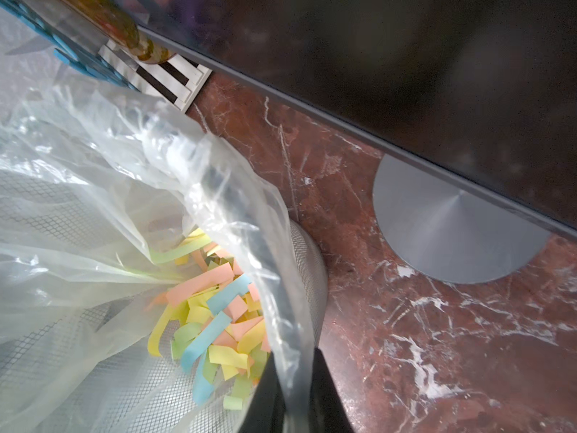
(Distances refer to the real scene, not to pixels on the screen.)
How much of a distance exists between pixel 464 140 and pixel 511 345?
0.310 metres

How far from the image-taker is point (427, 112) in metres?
0.098

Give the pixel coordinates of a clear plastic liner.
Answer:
[68,150]

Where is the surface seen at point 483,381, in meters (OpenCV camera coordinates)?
(0.233, 0.184, 0.283)

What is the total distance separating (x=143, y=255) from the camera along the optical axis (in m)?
0.238

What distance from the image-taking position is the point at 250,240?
3.13 inches

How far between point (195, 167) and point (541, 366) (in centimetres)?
41.0

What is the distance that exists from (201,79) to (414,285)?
425mm

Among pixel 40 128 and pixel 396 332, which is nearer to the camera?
pixel 40 128

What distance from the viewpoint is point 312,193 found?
35.1 centimetres

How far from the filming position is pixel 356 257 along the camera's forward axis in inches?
12.97

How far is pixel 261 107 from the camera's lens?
380 millimetres

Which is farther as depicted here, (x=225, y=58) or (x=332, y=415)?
(x=225, y=58)

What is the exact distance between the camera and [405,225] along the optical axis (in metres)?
0.305

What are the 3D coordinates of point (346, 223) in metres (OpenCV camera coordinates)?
(0.081, 0.009, 0.336)

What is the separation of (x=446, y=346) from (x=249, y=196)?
337 millimetres

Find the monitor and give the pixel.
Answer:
(481, 56)

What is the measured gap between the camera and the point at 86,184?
159mm

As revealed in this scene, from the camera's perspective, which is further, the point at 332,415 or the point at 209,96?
the point at 209,96
